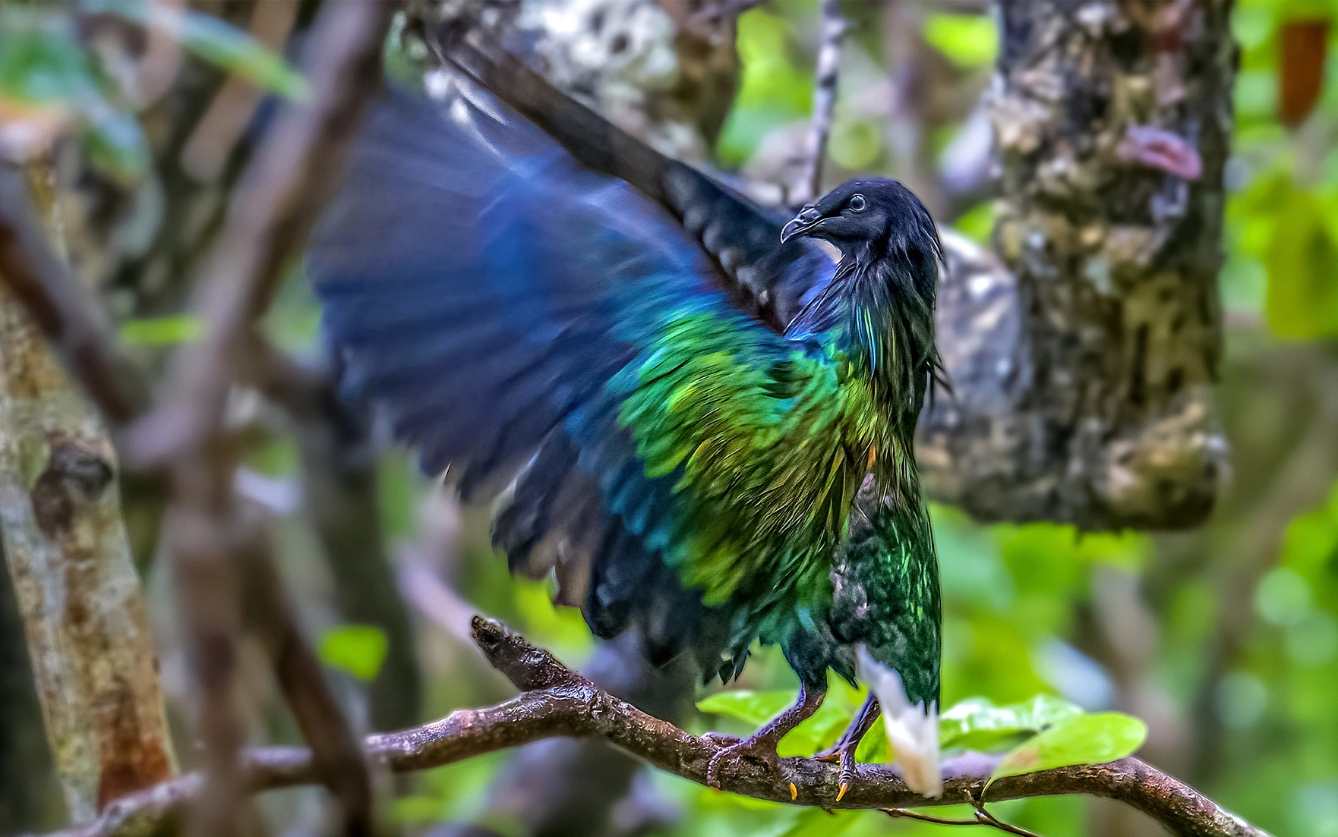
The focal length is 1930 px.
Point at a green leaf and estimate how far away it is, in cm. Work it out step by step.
Pixel: (1076, 744)
Edge pixels: (990, 775), (1147, 725)
Apparent size = sqrt((1147 - 990)**2 + (775 - 725)**2) = 165 px
Real size ~ 7.5 cm
Depth = focal length * real size / apparent size = 1930 * 7.5 / 165 = 87.7 cm
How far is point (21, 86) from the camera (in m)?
1.119
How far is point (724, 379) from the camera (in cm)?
92.5
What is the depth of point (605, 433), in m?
0.936
